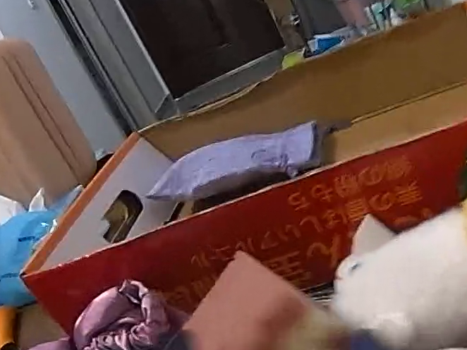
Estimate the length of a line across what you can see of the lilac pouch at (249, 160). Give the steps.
True size ~ 13.7 cm
Opposite edges: (155, 184), (321, 142)
Size in pixels = sqrt((321 - 155)**2 + (184 - 142)**2) = 171 px
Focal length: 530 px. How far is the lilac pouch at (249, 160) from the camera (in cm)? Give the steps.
Distance from the camera = focal length * true size / size in pixels = 530 * 13.7 / 171 = 42.5 cm
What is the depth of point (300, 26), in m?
3.200
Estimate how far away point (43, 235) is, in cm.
43.0
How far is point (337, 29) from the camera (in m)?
2.899
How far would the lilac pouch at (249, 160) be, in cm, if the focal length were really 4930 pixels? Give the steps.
Distance from the camera = focal length * true size / size in pixels = 4930 * 13.7 / 171 = 395.0 cm
